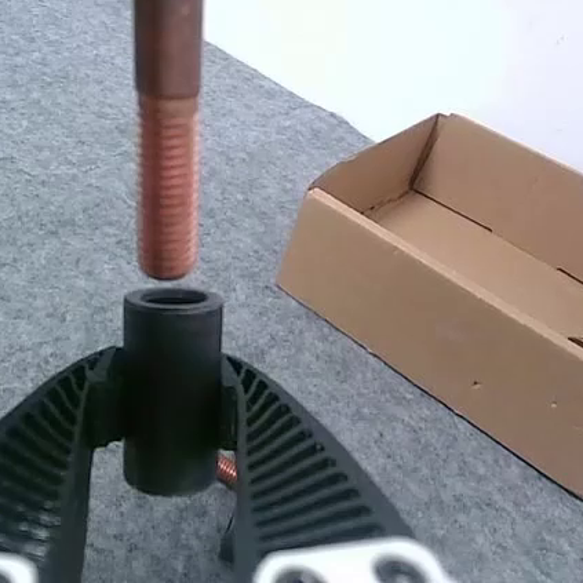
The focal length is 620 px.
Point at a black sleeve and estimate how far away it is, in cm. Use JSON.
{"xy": [172, 328], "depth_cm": 11.6}
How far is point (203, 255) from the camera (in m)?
0.369
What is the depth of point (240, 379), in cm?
12.1
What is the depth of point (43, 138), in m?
0.430
